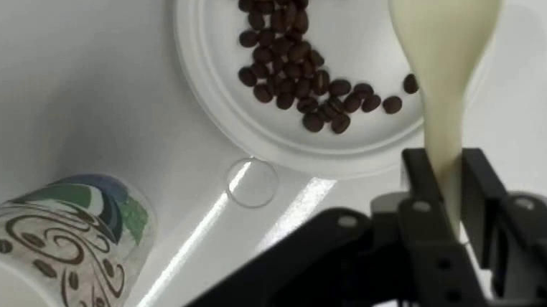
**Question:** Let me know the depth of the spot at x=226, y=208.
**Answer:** 29.0 cm.

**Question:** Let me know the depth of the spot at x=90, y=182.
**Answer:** 26.7 cm.

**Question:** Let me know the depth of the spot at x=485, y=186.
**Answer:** 13.5 cm.

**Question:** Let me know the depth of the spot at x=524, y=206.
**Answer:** 12.0 cm.

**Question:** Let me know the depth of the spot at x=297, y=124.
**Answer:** 27.1 cm.

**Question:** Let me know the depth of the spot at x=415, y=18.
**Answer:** 15.5 cm.

